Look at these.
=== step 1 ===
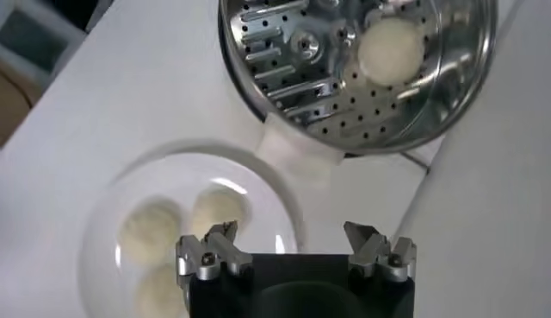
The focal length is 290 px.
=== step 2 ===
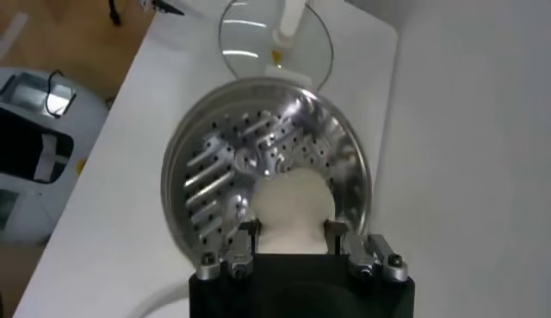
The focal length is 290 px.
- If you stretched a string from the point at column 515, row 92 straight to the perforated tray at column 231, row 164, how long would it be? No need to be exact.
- 44 centimetres.
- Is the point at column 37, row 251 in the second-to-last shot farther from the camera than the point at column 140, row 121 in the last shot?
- No.
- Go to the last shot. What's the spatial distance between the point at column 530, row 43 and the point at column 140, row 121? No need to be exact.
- 67 centimetres.
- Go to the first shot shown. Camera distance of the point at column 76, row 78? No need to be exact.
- 41 centimetres.
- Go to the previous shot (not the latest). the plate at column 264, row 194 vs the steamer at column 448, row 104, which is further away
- The plate.
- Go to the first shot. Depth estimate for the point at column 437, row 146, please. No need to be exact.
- 54 centimetres.
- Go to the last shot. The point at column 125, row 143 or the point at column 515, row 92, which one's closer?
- The point at column 515, row 92.
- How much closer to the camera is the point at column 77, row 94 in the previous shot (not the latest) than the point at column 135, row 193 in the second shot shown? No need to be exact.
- 12 centimetres.
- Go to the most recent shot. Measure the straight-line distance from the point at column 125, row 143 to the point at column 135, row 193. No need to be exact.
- 10 centimetres.
